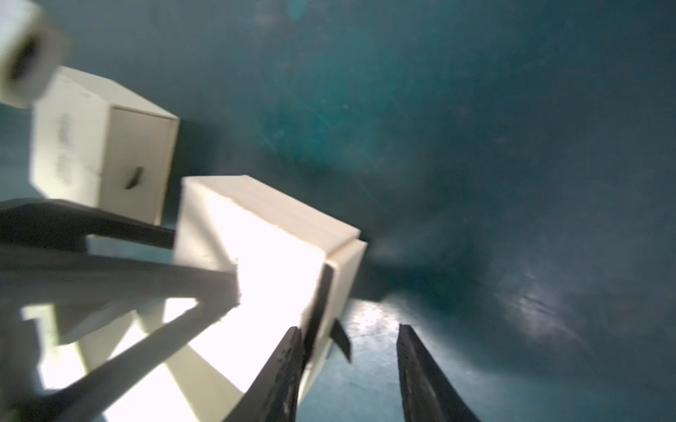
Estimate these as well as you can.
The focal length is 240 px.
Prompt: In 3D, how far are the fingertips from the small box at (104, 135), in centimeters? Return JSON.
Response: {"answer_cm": 15.9}

